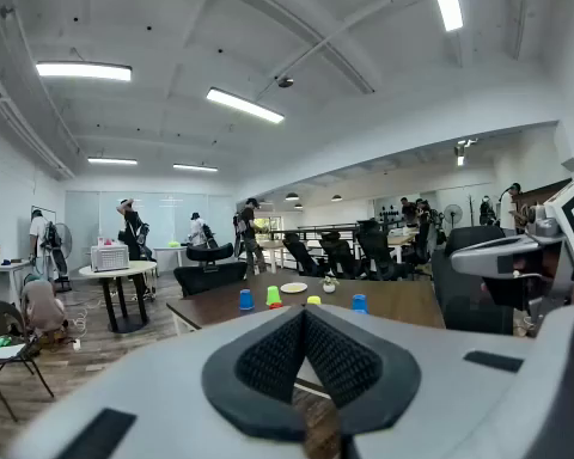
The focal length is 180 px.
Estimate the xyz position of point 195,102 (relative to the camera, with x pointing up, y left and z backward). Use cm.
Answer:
(247.0, 186.8, -288.9)

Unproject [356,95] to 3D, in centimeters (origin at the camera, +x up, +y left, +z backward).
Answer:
(245.5, -125.6, -262.4)

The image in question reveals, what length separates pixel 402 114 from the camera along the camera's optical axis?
2.138 metres

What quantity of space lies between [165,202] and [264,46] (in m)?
4.904

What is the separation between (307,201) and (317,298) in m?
5.616

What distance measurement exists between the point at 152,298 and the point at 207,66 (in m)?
3.954

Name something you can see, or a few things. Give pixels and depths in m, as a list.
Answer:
- cups (273, 294): 0.841 m

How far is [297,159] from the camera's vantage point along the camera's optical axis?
157.86 inches

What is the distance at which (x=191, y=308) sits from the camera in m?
0.814

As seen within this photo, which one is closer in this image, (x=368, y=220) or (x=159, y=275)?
(x=368, y=220)

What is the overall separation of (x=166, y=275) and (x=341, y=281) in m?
4.988

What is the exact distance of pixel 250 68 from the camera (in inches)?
87.33

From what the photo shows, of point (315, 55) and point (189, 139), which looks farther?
point (189, 139)

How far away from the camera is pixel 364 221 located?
2021 millimetres

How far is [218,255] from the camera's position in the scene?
1236 millimetres

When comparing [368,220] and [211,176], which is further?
[211,176]

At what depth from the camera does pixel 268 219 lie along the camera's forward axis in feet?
20.843

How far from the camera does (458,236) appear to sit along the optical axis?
769mm
